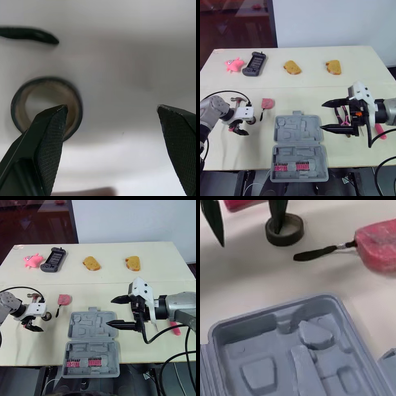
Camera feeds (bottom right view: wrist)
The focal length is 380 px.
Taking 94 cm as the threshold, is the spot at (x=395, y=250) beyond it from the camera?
no
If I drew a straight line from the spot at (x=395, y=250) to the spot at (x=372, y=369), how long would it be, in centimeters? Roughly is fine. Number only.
14
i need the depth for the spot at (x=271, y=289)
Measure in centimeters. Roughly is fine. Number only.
38
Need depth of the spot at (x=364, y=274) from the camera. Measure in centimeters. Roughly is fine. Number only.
39
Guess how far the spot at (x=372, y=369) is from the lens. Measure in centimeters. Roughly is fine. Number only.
30
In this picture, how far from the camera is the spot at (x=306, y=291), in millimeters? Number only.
379
